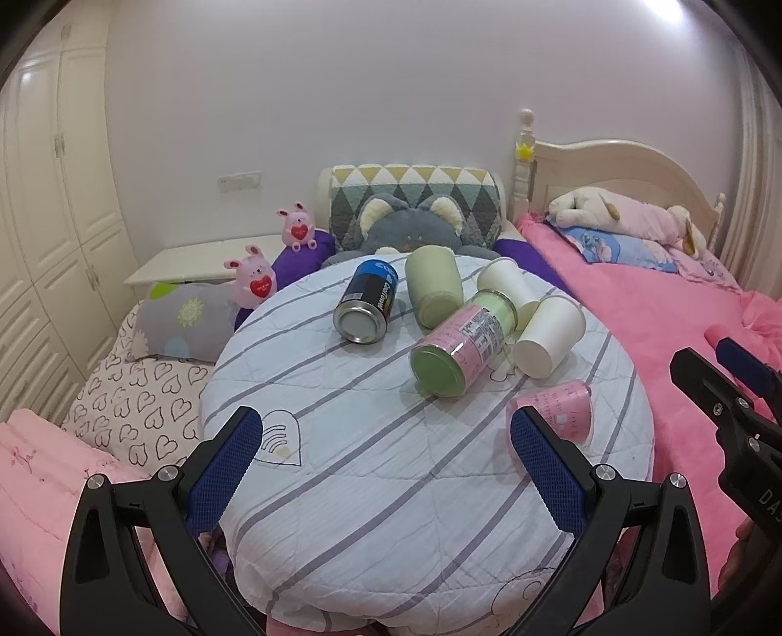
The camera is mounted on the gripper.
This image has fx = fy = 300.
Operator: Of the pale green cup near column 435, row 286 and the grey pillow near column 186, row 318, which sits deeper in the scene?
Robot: grey pillow
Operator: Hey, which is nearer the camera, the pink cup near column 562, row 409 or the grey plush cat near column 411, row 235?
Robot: pink cup
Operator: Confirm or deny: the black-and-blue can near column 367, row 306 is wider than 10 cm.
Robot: no
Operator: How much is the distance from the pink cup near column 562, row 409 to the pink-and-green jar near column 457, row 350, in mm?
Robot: 107
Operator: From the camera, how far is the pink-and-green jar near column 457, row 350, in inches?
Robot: 10.4
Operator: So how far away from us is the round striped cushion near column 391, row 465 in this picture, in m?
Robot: 0.233
